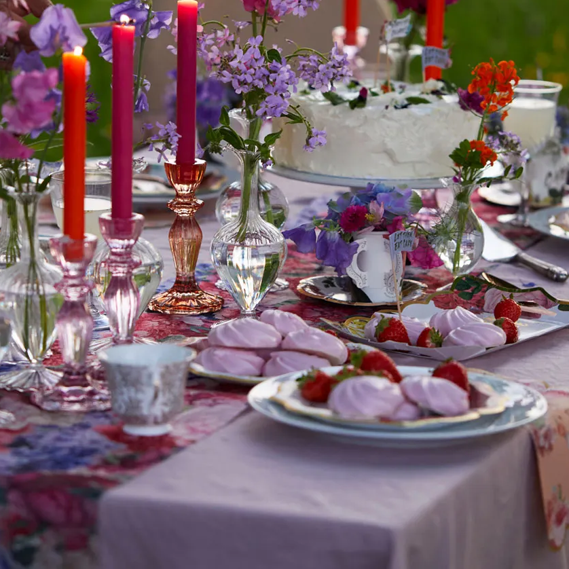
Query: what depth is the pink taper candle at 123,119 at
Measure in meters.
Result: 1.45 m
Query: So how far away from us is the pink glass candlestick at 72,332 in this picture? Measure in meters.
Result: 1.40 m
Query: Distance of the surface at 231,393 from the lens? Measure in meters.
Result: 1.44 m
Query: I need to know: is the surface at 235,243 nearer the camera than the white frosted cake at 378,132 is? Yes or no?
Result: yes
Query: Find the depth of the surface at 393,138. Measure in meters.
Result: 1.88 m
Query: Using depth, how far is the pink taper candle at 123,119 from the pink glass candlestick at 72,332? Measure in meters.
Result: 0.17 m
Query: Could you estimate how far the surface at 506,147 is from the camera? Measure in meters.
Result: 1.79 m
